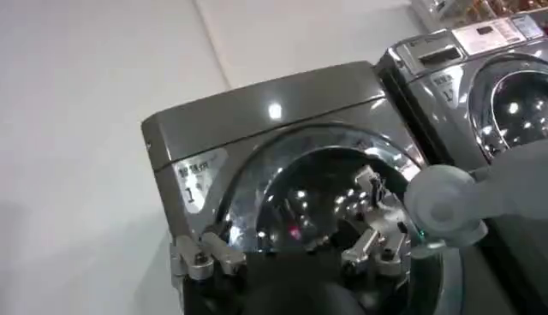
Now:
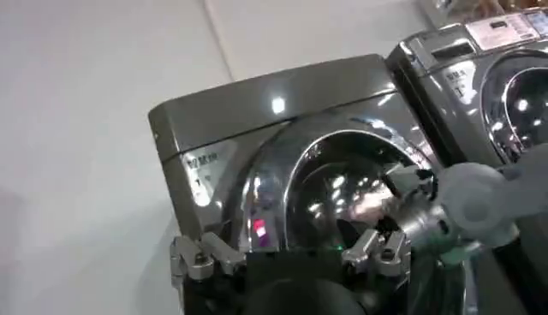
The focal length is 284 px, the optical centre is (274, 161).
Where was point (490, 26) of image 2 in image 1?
[477, 31]
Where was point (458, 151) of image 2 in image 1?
[446, 155]
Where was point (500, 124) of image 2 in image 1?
[489, 128]
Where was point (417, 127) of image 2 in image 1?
[405, 132]
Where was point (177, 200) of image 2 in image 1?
[170, 208]
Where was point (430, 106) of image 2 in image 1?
[419, 111]
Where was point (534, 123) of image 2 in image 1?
[524, 126]
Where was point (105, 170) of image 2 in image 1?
[103, 179]
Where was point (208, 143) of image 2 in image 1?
[199, 151]
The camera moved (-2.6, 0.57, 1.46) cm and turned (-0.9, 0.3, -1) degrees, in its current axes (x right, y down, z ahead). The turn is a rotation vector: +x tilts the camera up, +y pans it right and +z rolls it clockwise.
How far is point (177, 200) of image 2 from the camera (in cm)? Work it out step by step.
Match in image 1: (170, 208)
Lens distortion: small
Corrected for the turn = (170, 208) rotated by (0.9, -0.3, 1) degrees = (168, 202)
Shift in x = 168 − 177 = -9 px, too small to triangulate
Depth by eye ≈ 58.4 cm
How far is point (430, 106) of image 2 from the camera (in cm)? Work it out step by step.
Match in image 1: (419, 111)
Lens distortion: small
Corrected for the turn = (419, 111) rotated by (0.9, -0.3, 1) degrees = (418, 109)
Shift in x = 418 − 430 = -12 px
Pixels from centre = 418 − 274 = 144 px
Depth = (focal length × move right − pixels from centre × move ahead) ÷ shift = (284 × (-2.6) − 144 × 1.46) ÷ (-12) = (-738.4 − 210.24) ÷ (-12) = -948.64 ÷ (-12) = 79.1 cm
